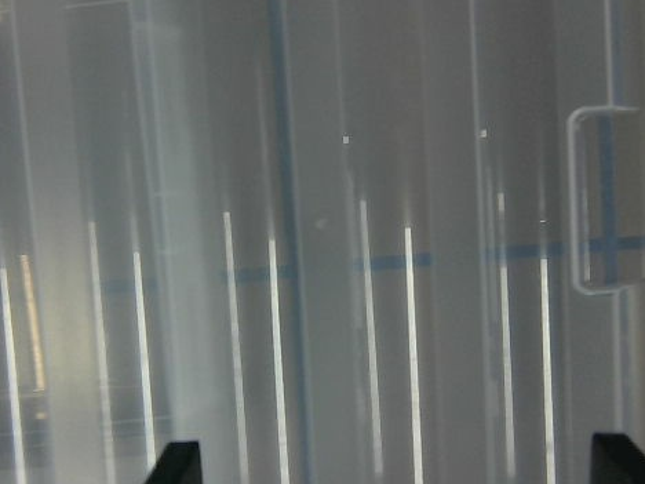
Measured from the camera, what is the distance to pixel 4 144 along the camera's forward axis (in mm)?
468

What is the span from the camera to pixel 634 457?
0.423 feet

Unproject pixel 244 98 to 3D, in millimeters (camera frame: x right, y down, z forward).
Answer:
(-57, -106, 471)

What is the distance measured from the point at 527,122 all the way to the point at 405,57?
0.103 metres

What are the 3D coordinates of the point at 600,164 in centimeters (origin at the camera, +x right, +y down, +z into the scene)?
(21.0, -5.8, 47.7)

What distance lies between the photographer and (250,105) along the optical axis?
0.471m

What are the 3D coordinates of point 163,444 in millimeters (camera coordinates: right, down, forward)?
(-120, 152, 492)

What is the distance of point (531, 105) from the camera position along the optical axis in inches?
18.63

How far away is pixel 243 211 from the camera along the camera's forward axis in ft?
1.573

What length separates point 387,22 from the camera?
466 mm

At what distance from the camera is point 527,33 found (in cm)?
46.7

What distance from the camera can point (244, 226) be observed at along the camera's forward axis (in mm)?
481

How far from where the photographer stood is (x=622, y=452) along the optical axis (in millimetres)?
135
